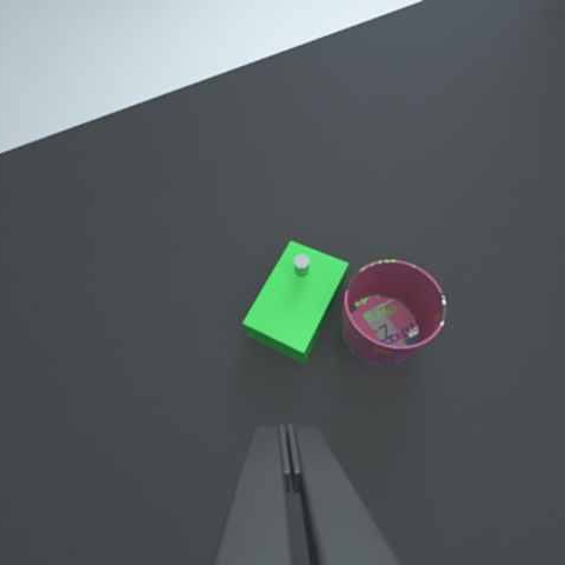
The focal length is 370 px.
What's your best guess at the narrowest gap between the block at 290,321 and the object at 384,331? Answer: 0.4 inches
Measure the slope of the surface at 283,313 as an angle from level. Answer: 0°
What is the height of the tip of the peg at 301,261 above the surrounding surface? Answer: 0.6 inches
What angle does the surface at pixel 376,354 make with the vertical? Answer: 3°
